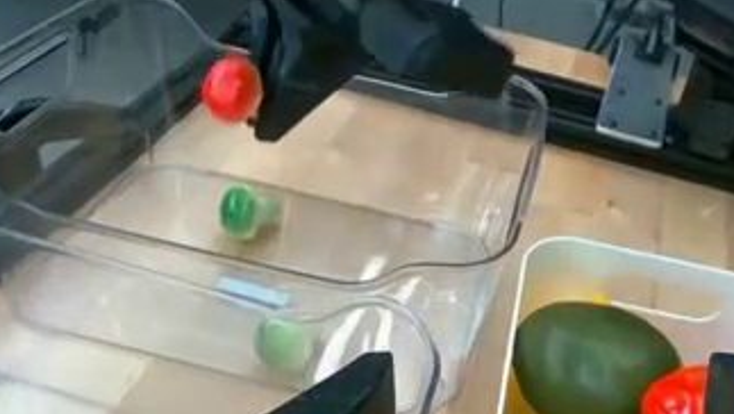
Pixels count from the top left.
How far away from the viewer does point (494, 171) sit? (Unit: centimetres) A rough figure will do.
51 cm
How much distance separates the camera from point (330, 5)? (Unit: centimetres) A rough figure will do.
29 cm
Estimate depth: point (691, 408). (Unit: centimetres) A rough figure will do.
21 cm
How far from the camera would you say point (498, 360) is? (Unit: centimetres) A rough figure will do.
37 cm
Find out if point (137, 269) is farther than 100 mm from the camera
Yes
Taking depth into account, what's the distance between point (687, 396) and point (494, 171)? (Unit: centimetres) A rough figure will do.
31 cm
